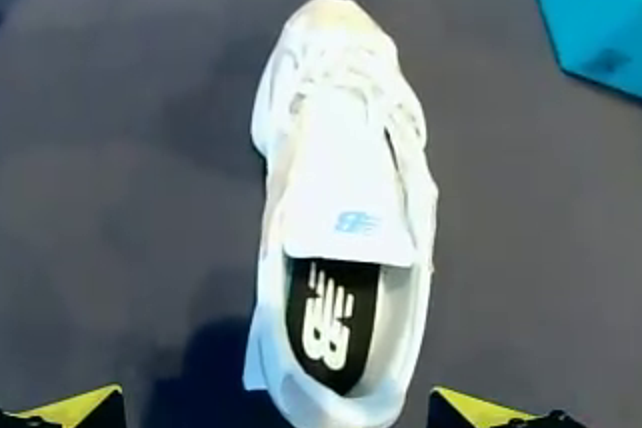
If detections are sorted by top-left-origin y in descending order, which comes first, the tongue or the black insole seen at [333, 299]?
the black insole
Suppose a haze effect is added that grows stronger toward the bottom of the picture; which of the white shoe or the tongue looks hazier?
the tongue
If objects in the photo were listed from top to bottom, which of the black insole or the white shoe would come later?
the black insole
